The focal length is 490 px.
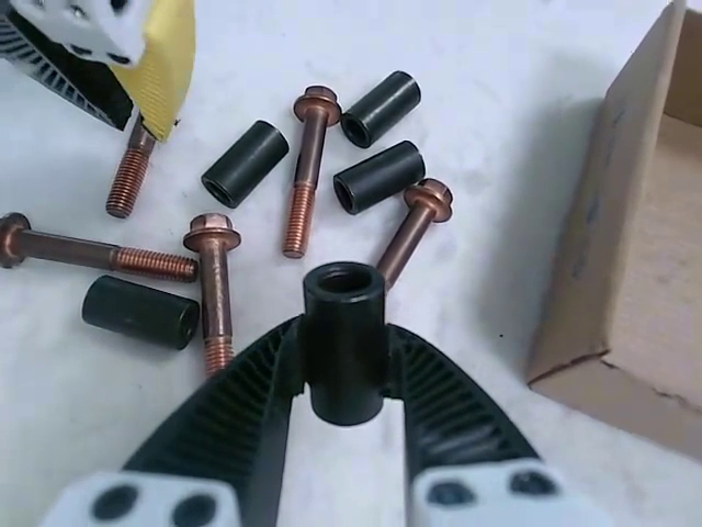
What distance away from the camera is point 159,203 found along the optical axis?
20.2 cm

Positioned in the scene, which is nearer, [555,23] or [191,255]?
[191,255]

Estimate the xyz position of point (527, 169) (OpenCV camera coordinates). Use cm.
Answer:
(7.5, -4.3, 22.4)

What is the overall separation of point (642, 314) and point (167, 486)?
18.5 cm

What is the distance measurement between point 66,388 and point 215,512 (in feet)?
0.412

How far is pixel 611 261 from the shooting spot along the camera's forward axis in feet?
0.470

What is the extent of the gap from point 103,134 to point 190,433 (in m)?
0.170

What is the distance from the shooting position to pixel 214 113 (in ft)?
0.734

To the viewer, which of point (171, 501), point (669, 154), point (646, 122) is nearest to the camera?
point (171, 501)

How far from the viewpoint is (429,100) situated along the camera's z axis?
237mm

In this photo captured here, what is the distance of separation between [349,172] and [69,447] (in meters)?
0.136

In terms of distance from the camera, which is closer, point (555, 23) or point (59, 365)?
point (59, 365)

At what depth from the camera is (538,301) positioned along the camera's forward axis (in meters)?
0.197

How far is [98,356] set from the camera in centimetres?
17.5

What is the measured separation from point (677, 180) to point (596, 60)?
0.078 meters

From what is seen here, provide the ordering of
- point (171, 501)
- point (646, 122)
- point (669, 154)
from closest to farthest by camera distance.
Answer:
point (171, 501), point (646, 122), point (669, 154)

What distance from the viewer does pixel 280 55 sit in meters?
0.243

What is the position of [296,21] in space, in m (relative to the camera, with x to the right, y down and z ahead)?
(-0.032, -0.123, 0.253)

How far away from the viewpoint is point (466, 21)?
10.31 inches

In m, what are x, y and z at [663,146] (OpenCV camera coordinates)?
(0.140, -0.054, 0.230)

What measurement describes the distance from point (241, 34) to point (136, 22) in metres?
0.138

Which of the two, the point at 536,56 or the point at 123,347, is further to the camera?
the point at 536,56

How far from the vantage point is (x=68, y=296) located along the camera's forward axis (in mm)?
182
